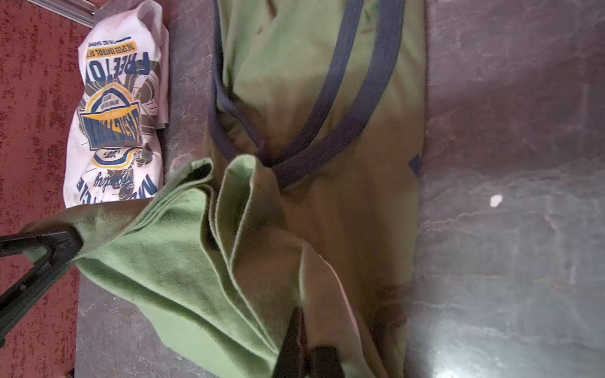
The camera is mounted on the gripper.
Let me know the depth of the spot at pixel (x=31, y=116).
About 19.1 inches.
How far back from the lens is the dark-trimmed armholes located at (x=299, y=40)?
About 8.9 inches.
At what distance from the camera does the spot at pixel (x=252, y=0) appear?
About 10.2 inches.
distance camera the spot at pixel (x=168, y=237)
About 6.8 inches.
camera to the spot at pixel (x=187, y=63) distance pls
About 12.8 inches.
